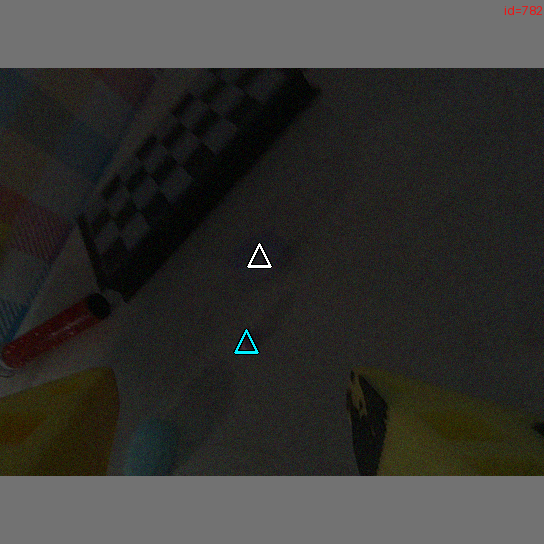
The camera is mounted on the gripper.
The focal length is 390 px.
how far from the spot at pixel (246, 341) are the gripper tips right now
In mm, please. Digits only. 263
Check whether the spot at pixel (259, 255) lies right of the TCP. yes
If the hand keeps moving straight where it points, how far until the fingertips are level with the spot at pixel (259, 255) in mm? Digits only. 253
